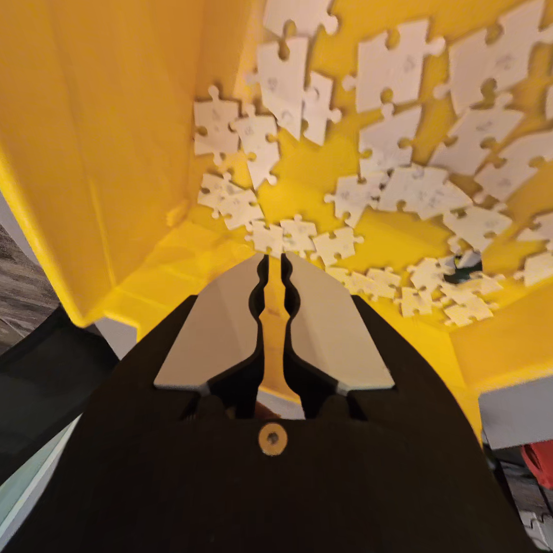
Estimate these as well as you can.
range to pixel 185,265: 6.7 inches.
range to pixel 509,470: 94.7 inches.
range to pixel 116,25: 2.9 inches.
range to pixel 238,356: 2.8 inches.
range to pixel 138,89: 3.6 inches.
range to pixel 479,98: 4.3 inches.
